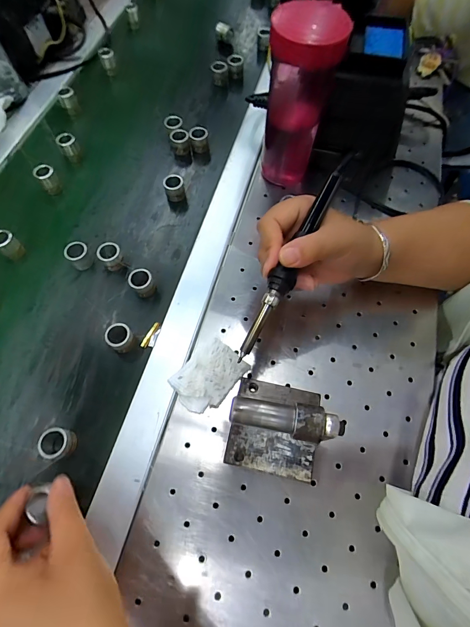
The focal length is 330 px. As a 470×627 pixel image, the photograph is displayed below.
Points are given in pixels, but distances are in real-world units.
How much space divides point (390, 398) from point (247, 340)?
17.4cm

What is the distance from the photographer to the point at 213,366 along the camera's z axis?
0.333 metres

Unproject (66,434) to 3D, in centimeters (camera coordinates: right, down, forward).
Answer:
(-15.3, 11.0, 30.1)

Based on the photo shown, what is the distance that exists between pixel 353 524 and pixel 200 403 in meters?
0.168

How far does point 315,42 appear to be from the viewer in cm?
28.7

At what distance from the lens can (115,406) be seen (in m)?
0.330

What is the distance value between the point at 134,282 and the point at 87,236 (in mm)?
111

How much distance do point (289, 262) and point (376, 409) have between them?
0.595 ft

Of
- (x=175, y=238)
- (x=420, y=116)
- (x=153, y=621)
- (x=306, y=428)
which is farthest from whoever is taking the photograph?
(x=420, y=116)

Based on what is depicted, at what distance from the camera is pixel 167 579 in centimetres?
26.8

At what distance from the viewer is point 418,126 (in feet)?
1.620

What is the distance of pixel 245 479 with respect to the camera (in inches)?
11.71

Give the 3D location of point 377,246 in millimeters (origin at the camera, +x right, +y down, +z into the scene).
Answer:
(130, -61, 301)

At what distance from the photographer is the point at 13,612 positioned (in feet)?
0.590

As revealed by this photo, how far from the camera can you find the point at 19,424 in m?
0.322

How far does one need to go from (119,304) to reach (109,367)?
7.1 cm

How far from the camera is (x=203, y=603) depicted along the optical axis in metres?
0.263

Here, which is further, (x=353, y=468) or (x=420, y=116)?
(x=420, y=116)

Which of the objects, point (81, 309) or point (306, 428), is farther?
point (81, 309)

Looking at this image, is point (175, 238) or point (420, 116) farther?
point (420, 116)

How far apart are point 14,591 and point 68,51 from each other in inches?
32.14

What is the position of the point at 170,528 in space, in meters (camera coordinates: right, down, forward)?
(-0.055, 0.183, 0.281)

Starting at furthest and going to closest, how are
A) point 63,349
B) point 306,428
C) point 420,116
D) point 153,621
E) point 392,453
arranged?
point 420,116 → point 63,349 → point 392,453 → point 153,621 → point 306,428
